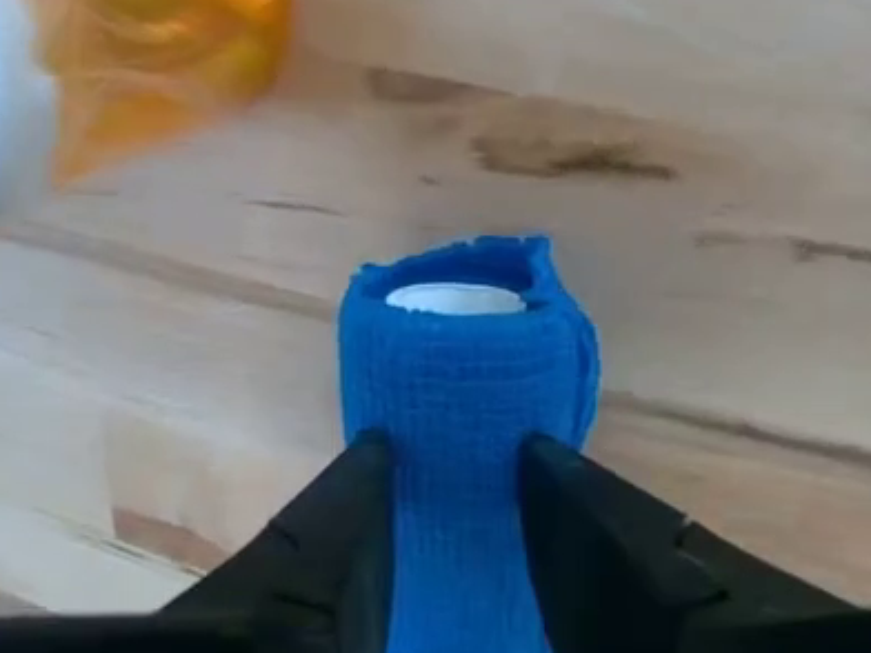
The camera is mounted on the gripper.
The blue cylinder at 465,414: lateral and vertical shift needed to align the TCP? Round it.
left 0.00 m, up 0.01 m
